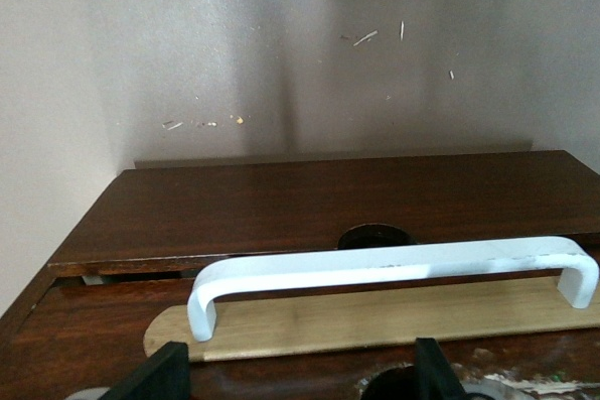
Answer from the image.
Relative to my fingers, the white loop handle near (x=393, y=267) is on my right.
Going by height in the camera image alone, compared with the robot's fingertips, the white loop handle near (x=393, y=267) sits higher.
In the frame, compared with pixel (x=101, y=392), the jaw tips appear higher.
